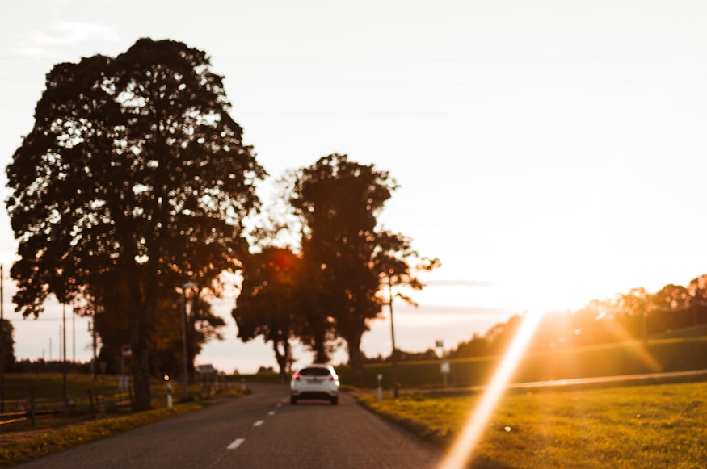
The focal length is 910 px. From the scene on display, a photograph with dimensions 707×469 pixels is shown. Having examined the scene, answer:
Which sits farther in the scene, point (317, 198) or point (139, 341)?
point (317, 198)

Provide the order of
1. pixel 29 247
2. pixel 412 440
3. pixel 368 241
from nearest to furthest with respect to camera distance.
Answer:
1. pixel 412 440
2. pixel 29 247
3. pixel 368 241

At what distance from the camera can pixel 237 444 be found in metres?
15.9

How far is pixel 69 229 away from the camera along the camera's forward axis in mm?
34403

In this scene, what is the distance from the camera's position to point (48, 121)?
35.4 meters

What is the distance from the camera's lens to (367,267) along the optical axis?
62369 millimetres

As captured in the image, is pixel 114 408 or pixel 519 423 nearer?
pixel 519 423

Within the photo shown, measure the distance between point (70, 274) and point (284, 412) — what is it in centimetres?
1089

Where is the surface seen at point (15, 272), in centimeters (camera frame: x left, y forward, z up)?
(1266, 3441, -142)

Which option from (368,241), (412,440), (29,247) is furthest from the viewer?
(368,241)

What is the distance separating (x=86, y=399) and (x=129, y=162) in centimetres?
2922

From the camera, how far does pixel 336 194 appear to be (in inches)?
2439

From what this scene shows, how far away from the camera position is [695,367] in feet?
242

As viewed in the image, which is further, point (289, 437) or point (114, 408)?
point (114, 408)

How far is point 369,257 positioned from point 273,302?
12.9 metres

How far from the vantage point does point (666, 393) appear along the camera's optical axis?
103 feet

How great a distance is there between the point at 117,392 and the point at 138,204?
34.8 m

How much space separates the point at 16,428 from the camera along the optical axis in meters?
26.2

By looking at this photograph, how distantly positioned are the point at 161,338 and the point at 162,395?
922 centimetres

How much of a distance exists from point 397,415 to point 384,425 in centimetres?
320

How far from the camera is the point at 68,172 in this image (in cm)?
3479

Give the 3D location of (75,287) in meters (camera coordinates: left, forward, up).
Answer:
(10.66, 35.18, -2.04)

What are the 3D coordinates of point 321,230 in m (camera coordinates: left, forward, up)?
(2.18, 63.24, 0.28)
